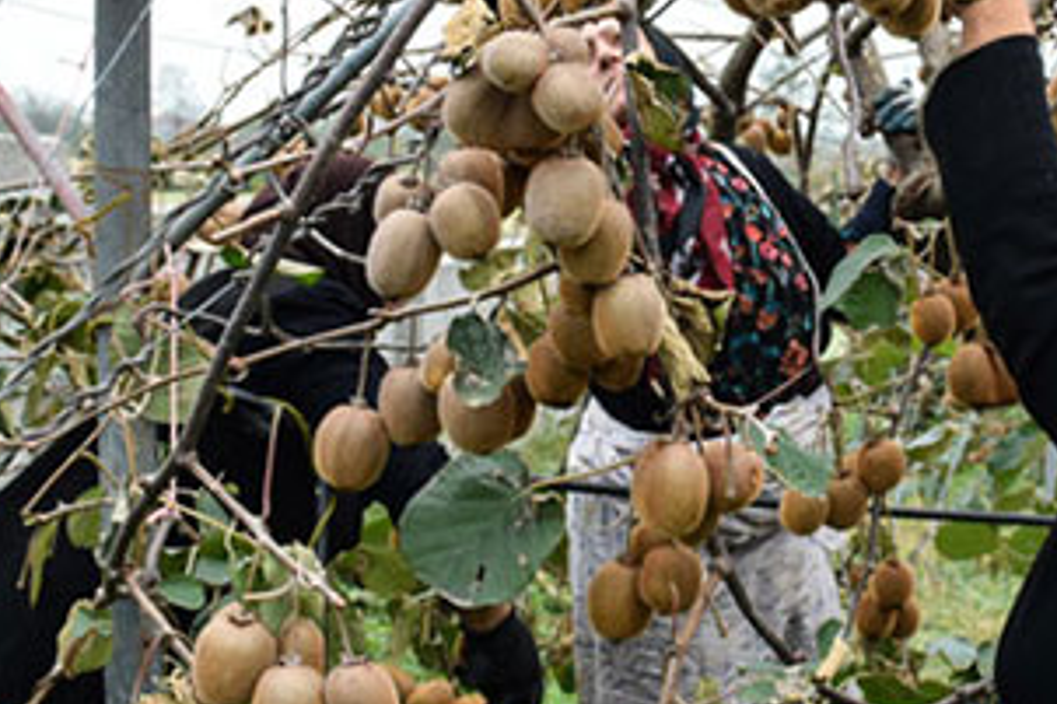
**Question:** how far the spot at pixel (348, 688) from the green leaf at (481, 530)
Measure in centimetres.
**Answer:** Just about 15.8 cm.

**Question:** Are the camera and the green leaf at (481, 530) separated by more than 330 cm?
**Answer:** No.

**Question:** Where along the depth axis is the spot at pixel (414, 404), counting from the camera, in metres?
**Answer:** Estimated at 2.008 m.

